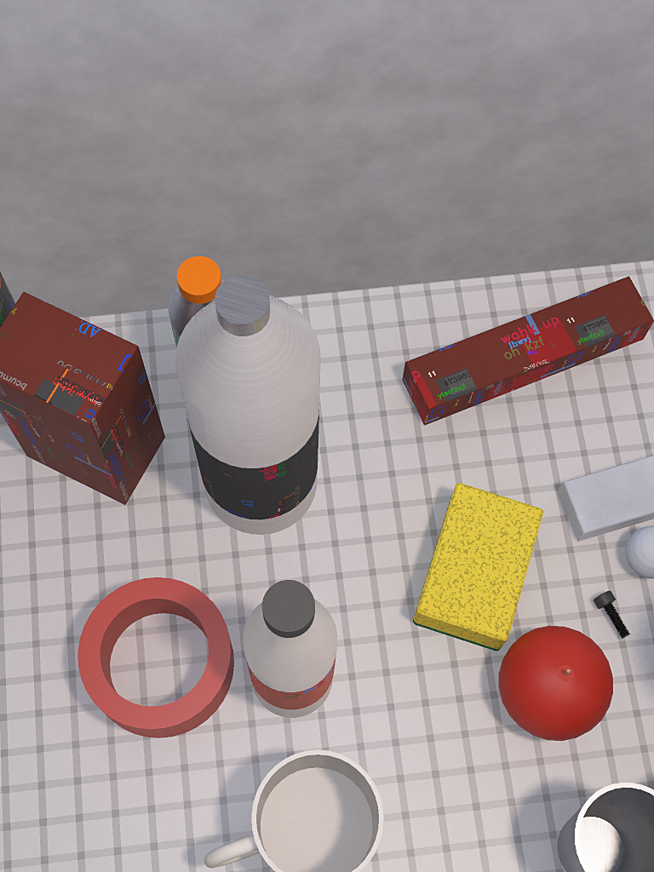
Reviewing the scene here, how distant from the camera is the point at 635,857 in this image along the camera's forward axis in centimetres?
85.9

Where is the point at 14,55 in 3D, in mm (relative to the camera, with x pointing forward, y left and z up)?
(1004, 249, 302)

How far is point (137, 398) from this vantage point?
881 mm

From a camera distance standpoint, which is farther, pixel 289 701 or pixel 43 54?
pixel 43 54

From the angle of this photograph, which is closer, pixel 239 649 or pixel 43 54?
pixel 239 649

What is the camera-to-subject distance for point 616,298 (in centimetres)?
100.2

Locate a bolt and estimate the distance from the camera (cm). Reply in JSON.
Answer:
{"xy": [611, 611], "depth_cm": 94.0}

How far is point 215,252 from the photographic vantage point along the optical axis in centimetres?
133.8

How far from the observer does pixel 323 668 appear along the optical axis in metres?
0.79

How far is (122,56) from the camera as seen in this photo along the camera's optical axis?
3.349 ft

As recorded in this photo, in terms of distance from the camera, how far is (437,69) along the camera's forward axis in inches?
42.78

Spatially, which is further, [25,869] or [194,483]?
[194,483]

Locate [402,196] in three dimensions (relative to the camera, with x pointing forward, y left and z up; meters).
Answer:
(1.276, -0.076, 0.242)

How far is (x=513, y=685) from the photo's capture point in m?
0.87

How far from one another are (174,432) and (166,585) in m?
0.14

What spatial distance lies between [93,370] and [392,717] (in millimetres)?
333

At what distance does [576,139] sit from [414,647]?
1.810ft

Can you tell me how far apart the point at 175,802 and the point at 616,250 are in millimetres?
847
